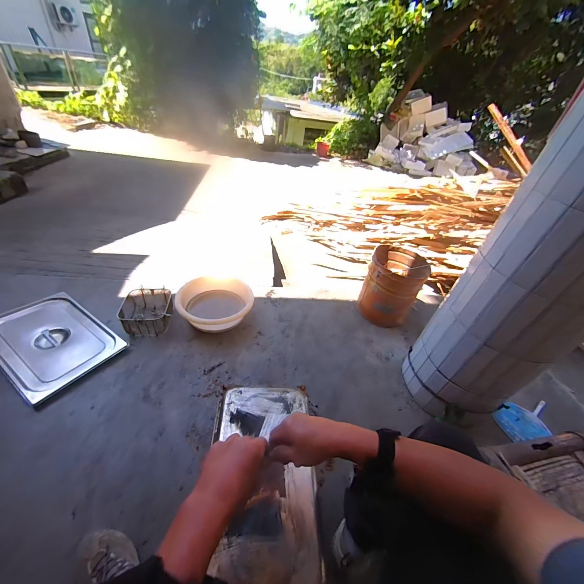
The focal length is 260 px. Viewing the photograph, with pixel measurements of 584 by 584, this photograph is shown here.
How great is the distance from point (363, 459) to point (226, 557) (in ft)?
1.57

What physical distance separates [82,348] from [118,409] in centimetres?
42.9

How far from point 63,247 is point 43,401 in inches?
64.45

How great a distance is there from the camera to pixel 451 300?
2.963ft

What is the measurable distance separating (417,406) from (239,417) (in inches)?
27.67

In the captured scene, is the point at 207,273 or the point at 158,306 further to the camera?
the point at 207,273

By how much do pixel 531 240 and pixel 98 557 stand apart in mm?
1352

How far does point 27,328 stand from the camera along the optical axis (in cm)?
134.7

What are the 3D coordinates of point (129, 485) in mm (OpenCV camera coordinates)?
(-518, 616, 835)

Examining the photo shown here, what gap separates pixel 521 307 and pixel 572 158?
384 millimetres

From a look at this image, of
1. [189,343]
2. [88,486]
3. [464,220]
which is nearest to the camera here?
[88,486]

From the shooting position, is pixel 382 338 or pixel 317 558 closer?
pixel 317 558

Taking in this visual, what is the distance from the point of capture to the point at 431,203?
2.36m

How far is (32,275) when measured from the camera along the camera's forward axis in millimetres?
1714

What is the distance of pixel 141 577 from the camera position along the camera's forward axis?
0.27 meters

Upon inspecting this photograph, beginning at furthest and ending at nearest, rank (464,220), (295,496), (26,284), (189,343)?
1. (464,220)
2. (26,284)
3. (189,343)
4. (295,496)

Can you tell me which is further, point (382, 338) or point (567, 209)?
point (382, 338)

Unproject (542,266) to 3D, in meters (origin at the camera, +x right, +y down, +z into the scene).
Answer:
(0.640, -0.066, 0.672)

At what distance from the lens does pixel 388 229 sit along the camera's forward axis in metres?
2.53

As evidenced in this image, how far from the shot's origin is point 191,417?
995 mm

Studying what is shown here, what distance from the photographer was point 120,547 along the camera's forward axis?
0.68 m

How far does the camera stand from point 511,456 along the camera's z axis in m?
0.67

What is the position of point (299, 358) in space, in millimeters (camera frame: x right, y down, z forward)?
(37, 309, 1222)
